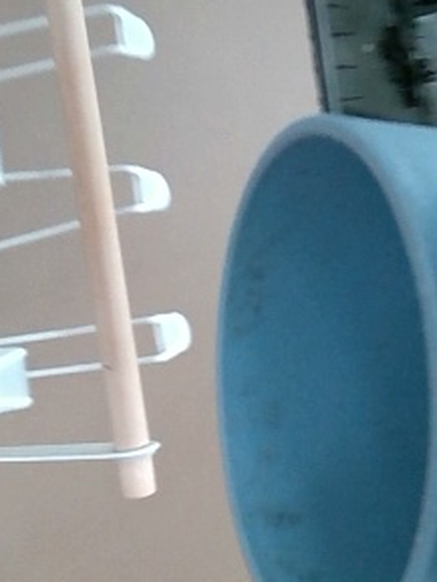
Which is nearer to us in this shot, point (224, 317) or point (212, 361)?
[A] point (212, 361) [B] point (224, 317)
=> B
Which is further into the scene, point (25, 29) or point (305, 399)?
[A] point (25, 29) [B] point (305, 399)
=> A
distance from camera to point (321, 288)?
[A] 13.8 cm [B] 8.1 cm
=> A
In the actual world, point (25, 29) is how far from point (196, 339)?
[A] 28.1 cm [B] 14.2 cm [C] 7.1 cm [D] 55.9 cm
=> A
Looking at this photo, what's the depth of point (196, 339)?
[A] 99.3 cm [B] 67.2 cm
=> B
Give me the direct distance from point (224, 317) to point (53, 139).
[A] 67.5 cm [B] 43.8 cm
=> B
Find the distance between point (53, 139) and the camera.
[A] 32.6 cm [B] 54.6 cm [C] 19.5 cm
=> B
